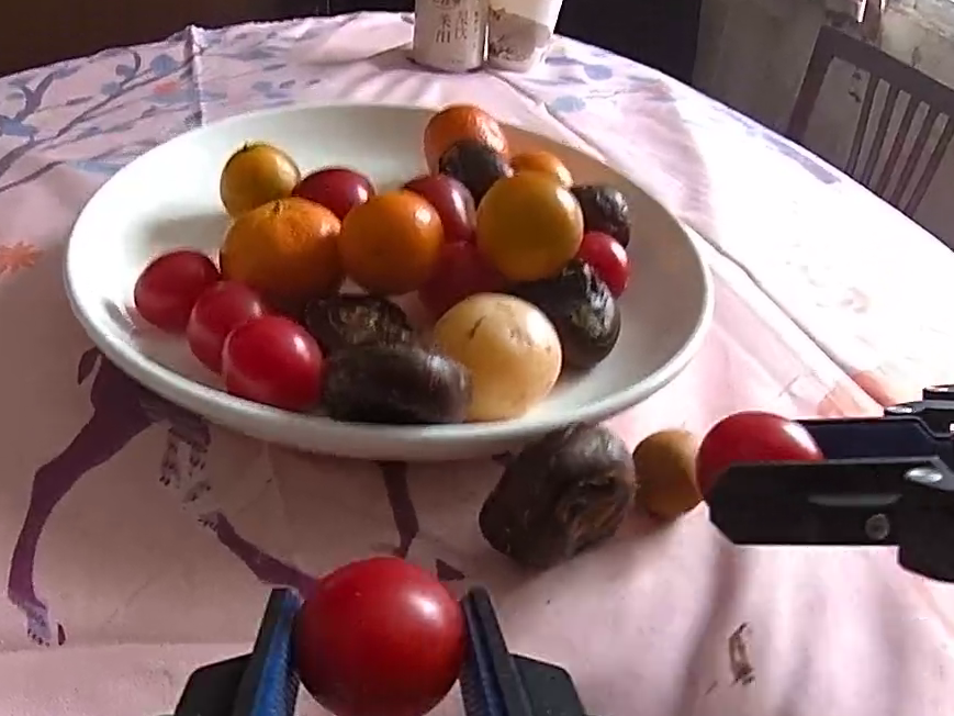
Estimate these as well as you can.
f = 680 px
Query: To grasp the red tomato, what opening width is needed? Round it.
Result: roughly 3 centimetres
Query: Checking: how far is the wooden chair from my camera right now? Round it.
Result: roughly 68 centimetres
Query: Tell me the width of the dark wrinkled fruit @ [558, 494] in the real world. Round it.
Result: roughly 4 centimetres
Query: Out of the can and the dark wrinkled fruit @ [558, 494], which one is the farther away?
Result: the can
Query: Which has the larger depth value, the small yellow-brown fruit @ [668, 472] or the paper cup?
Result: the paper cup
